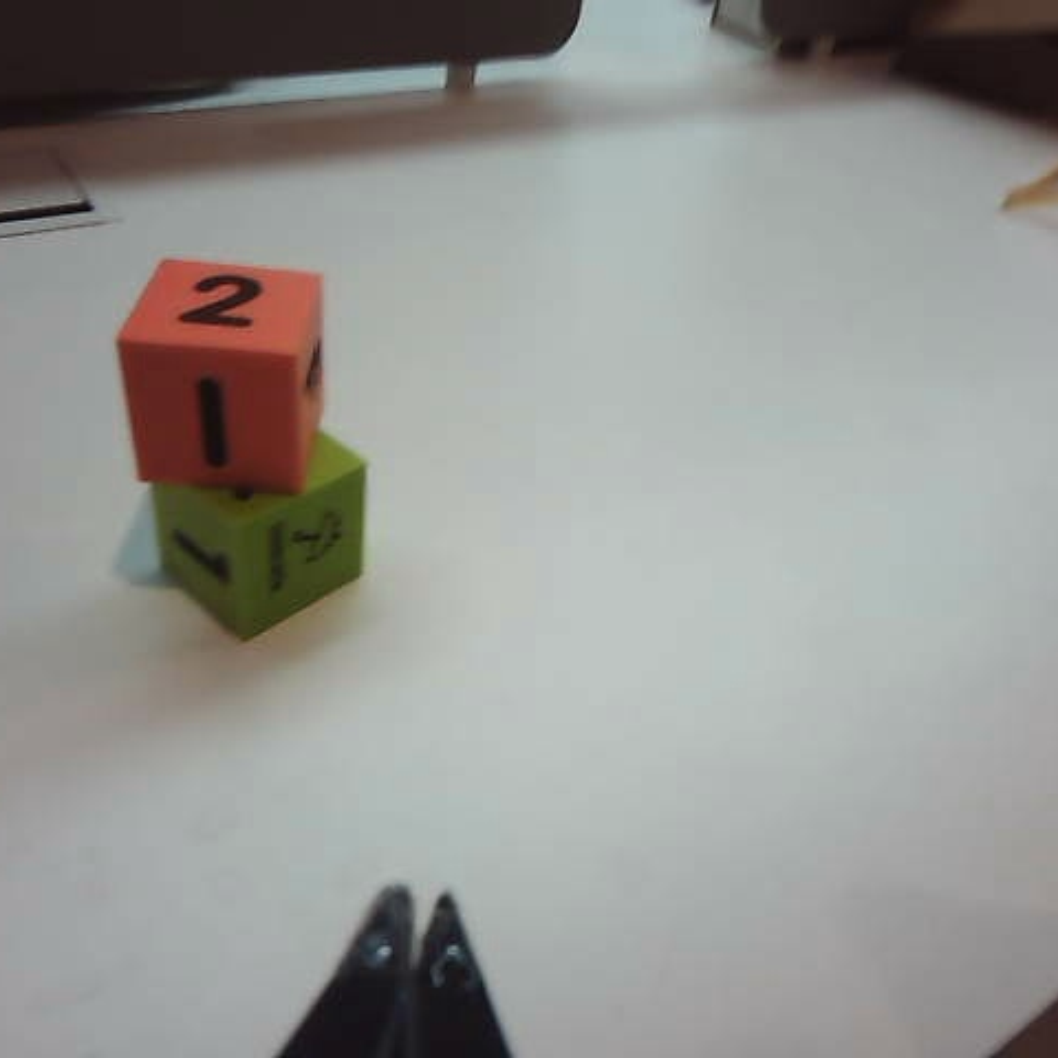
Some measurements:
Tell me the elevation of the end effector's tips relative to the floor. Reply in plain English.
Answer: The tips are 16.2 centimetres up.
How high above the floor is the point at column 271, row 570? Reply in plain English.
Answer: It's 2.5 centimetres up.
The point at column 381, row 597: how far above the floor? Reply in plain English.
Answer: Its height is 0.0 centimetres.
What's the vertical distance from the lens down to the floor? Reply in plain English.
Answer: It's 25.2 centimetres up.
